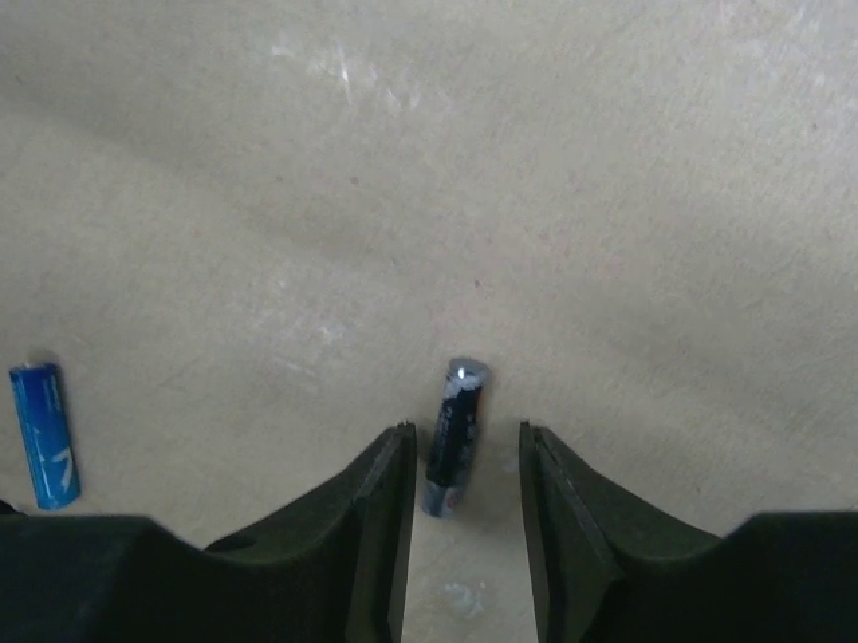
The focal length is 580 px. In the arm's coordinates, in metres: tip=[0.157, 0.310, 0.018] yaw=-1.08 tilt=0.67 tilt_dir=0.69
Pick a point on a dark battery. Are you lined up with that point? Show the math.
Dark battery: at (467, 375)
Where the gripper would land if it went straight down: (468, 432)
Error right in the picture ≈ 0.000 m
Error up in the picture ≈ 0.015 m
Picture right, in the arm's axes = (cos(yaw), sin(yaw)) = (cos(-1.08), sin(-1.08)) = (0.471, -0.882)
Picture up, in the arm's axes = (-sin(yaw), cos(yaw)) = (0.882, 0.471)
Move = error right · picture right + error up · picture up = 0.000 · (0.471, -0.882) + 0.015 · (0.882, 0.471) = (0.013, 0.007) m
New position = tip + move = (0.157, 0.310) + (0.013, 0.007) = (0.170, 0.317) m
Length of the move = √(0.013² + 0.007²) = 0.015 m
Lined up (within 0.02 m)? 0.015 < 0.02, so yes
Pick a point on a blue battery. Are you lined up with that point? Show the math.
Blue battery: at (36, 387)
Where the gripper would land if it went straight down: (468, 432)
Error right in the picture ≈ -0.122 m
Error up in the picture ≈ 0.007 m
Picture right, in the arm's axes = (cos(yaw), sin(yaw)) = (cos(-1.08), sin(-1.08)) = (0.471, -0.882)
Picture up, in the arm's axes = (-sin(yaw), cos(yaw)) = (0.882, 0.471)
Move = error right · picture right + error up · picture up = -0.122 · (0.471, -0.882) + 0.007 · (0.882, 0.471) = (-0.051, 0.111) m
New position = tip + move = (0.157, 0.310) + (-0.051, 0.111) = (0.106, 0.421) m
Length of the move = √((-0.051)² + 0.111²) = 0.122 m
Lined up (within 0.02 m)? 0.122 ≥ 0.02, so no
